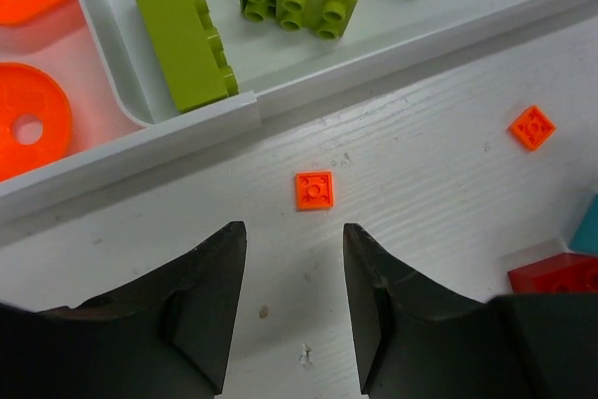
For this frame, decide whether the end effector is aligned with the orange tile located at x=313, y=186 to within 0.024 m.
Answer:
Yes.
